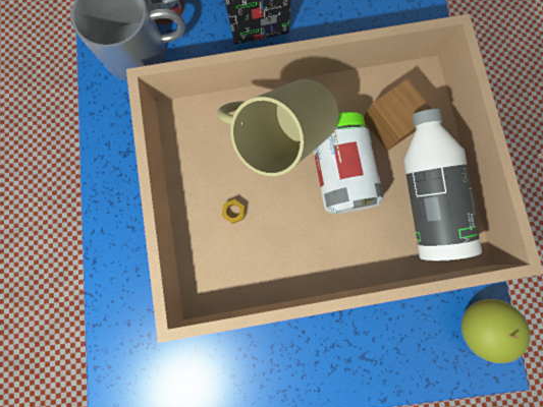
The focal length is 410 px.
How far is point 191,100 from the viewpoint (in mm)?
526

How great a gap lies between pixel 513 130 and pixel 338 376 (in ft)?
3.852

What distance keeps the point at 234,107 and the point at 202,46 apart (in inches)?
6.42

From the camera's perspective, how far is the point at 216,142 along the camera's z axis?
1.696 feet

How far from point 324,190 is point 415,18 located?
28.5 cm

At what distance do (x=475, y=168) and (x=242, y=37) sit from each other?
33.7 cm

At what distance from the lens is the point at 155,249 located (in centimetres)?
42.6

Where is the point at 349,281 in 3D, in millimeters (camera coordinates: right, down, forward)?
(94, 93, 490)

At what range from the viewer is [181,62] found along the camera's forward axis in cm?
45.7

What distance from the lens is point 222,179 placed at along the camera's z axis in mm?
510

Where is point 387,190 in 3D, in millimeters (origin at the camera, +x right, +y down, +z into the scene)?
(145, -16, 506)

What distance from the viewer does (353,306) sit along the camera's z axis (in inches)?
16.38

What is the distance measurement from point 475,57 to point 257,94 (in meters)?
0.261

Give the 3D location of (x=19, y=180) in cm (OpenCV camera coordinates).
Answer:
(-80.2, -7.4, 129.7)

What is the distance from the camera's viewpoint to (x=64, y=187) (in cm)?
129.2

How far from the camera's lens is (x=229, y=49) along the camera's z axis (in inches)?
21.22

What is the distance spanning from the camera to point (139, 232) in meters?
0.504
